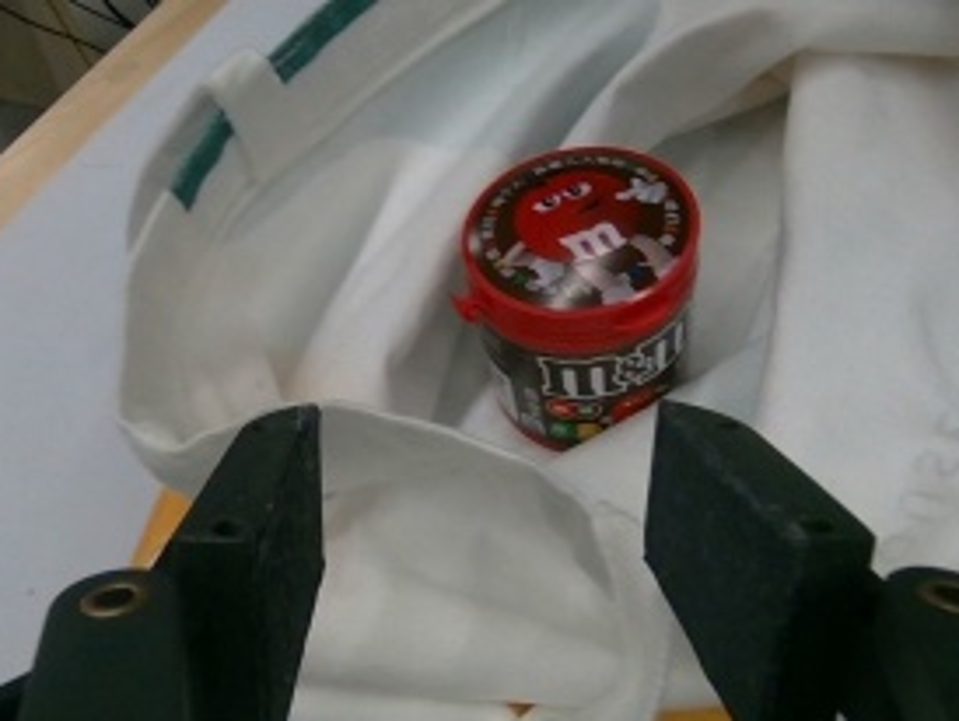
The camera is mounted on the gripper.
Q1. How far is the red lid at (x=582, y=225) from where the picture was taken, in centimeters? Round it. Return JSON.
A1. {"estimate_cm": 20}

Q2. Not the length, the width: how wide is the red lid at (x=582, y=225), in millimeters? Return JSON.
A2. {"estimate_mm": 62}

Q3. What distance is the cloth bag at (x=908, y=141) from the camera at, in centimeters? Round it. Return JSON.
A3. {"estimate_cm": 23}

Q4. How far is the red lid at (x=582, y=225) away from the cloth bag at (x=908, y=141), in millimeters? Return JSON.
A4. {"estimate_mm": 116}

